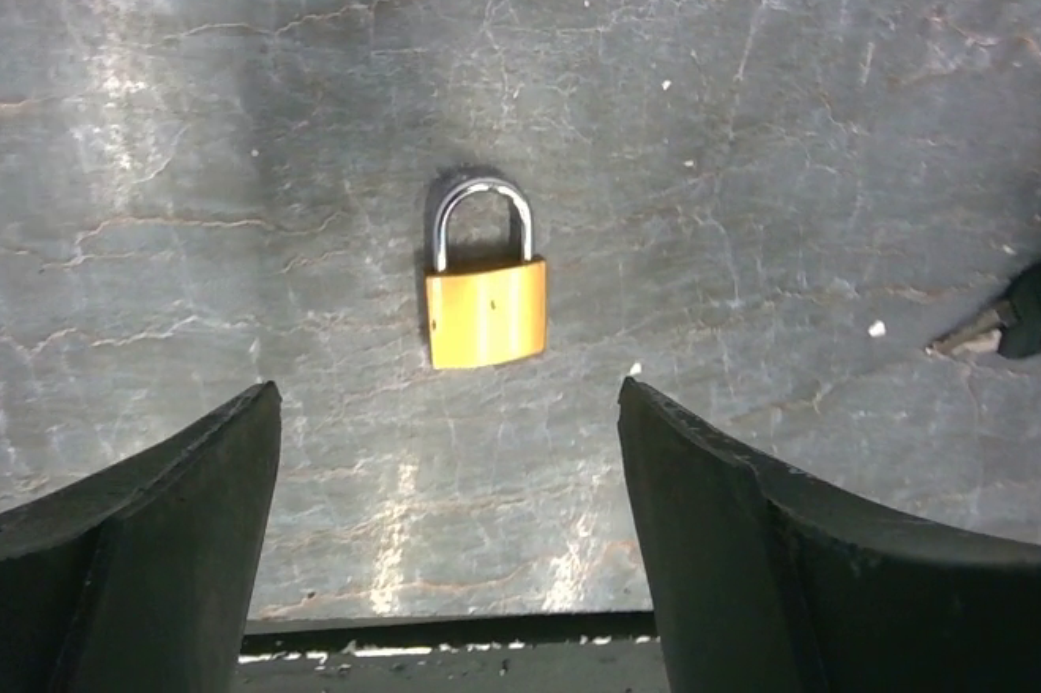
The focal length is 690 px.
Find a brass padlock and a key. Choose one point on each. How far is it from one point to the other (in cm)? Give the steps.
Brass padlock: pixel (488, 302), depth ≈ 20.1 cm
Key: pixel (1022, 314), depth ≈ 26.1 cm
Difference across the image ≈ 20.8 cm
Depth difference = 26.1 - 20.1 = 6.0 cm
Total distance = √(difference across the image² + depth difference²) = √(20.8² + 6.0²) = 21.6 cm
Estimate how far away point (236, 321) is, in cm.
20.3
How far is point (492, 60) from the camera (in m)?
0.183
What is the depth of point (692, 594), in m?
0.102
